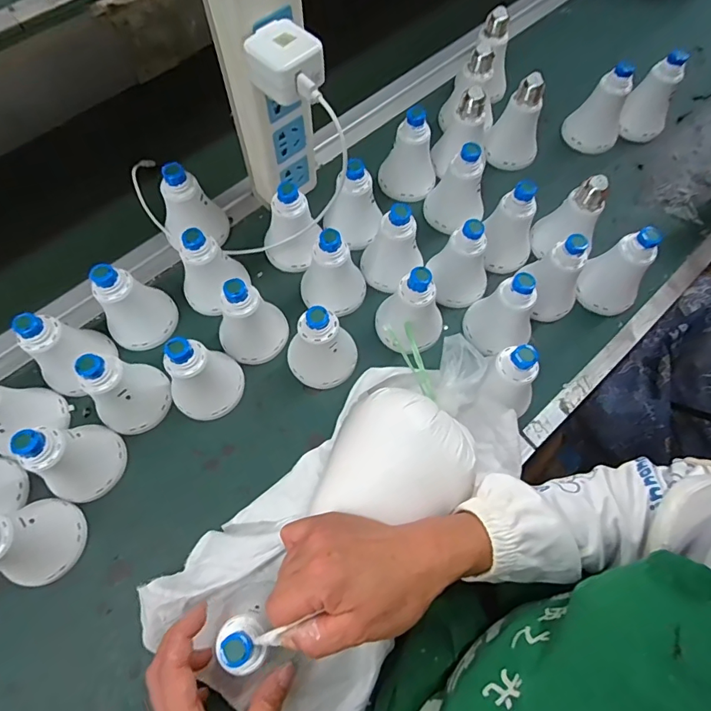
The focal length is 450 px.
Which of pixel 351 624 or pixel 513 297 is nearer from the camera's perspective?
pixel 351 624

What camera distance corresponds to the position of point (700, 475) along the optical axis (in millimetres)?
290

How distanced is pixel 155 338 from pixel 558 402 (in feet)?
1.27

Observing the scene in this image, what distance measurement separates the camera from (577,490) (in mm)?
307

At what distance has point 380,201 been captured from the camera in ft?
1.76

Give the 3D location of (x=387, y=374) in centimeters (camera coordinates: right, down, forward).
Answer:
(2.9, 1.8, 40.4)

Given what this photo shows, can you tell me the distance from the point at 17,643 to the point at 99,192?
0.54m

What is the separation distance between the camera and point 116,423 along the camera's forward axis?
0.40m

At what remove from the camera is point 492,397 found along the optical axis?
1.286 feet

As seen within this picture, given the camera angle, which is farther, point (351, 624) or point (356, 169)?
point (356, 169)

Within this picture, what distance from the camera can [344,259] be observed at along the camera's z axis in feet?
1.34

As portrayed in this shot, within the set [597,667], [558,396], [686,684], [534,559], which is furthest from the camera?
[558,396]

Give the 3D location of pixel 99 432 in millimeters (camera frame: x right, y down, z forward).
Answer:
(-216, 65, 384)

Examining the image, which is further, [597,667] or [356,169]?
[356,169]

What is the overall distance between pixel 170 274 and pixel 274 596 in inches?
13.38

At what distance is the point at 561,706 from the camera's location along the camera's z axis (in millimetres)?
201

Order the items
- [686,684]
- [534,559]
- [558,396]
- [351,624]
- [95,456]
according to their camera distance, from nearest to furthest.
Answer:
1. [686,684]
2. [351,624]
3. [534,559]
4. [95,456]
5. [558,396]

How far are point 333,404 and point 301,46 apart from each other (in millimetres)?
273

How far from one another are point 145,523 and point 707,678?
374 millimetres

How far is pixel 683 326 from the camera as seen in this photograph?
64.3cm

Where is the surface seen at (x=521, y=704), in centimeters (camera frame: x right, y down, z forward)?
(8.5, 17.8, 22.2)

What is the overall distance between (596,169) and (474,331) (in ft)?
0.94

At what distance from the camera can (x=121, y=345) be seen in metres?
0.44
